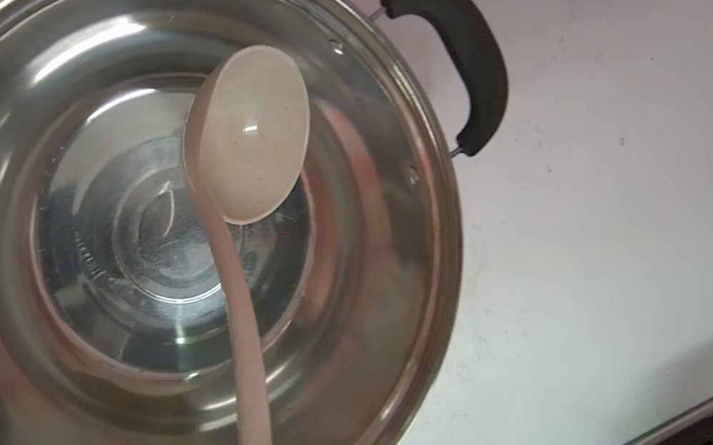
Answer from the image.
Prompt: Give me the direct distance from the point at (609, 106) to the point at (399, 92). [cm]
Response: approximately 28.1 centimeters

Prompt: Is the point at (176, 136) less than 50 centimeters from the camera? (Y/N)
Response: Y

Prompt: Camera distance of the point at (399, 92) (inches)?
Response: approximately 9.6 inches

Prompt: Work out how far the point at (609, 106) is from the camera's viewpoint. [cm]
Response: approximately 45.2 centimeters

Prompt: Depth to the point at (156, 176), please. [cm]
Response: approximately 29.4 centimeters

